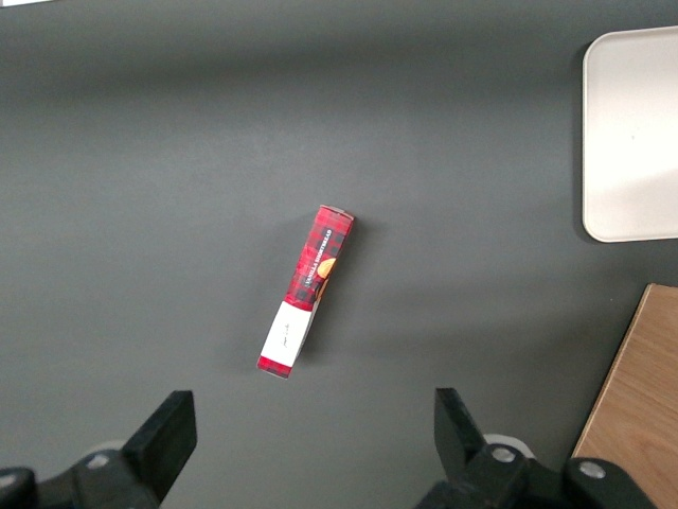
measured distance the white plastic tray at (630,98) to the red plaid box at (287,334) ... 52.4 centimeters.
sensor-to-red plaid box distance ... 48.7 centimeters.
